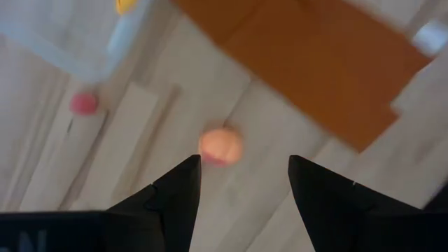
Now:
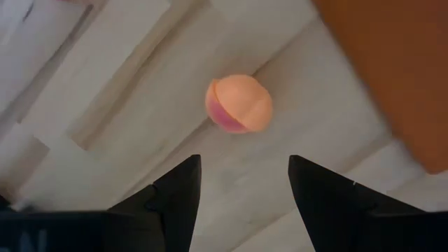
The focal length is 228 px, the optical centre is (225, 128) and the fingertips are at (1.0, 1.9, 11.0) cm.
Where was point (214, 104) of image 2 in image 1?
[205, 153]
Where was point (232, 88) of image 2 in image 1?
[213, 140]
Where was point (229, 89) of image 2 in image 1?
[211, 141]
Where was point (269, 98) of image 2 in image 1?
[238, 138]
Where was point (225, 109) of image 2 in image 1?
[212, 154]
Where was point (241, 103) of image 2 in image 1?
[221, 147]
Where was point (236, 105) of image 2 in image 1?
[219, 149]
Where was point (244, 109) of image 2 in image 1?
[224, 151]
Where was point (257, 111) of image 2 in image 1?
[232, 149]
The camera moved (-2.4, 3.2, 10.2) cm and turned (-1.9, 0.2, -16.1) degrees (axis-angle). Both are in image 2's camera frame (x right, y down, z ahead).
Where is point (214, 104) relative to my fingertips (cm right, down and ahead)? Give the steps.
Match in image 1: (205, 153)
Lens distortion: small
Without the rotation = (205, 153) rotated by (1.9, -0.2, 16.1) degrees = (199, 139)
Parallax in y = 139 − 104 = 35 px
Pixels from centre = 139 − 128 = 11 px
Depth = (focal length × move down − pixels from centre × move ahead) ÷ parallax = (228 × 3.2 − 11 × 10.2) ÷ 35 = (729.6 − 112.2) ÷ 35 = 617.4 ÷ 35 = 17.6 cm
Right of the camera = (x − centre x) × depth ÷ focal length = (214 − 225) × 17.6 ÷ 228 = -0.8 cm
Down from the camera = (y − centre y) × depth ÷ focal length = (104 − 128) × 17.6 ÷ 228 = -1.9 cm
Offset = (right, down, depth) − fingertips = (-0.8, -1.9, 17.6) − (1.0, 1.9, 11.0) = (-1.8, -3.8, 6.6) cm
Would closing now pinch that exact spot? no
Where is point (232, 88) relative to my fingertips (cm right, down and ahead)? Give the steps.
Match in image 1: (213, 140)
Lens distortion: small
Without the rotation = (213, 140) rotated by (1.9, -0.2, 16.1) degrees = (210, 129)
Parallax in y = 129 − 88 = 41 px
Pixels from centre = 129 − 128 = 1 px
Depth = (focal length × move down − pixels from centre × move ahead) ÷ parallax = (228 × 3.2 − 1 × 10.2) ÷ 41 = (729.6 − 10.2) ÷ 41 = 719.4 ÷ 41 = 17.5 cm
Right of the camera = (x − centre x) × depth ÷ focal length = (232 − 225) × 17.5 ÷ 228 = 0.5 cm
Down from the camera = (y − centre y) × depth ÷ focal length = (88 − 128) × 17.5 ÷ 228 = -3.1 cm
Offset = (right, down, depth) − fingertips = (0.5, -3.1, 17.5) − (1.0, 1.9, 11.0) = (-0.5, -5.0, 6.5) cm
Would closing now pinch that exact spot? no
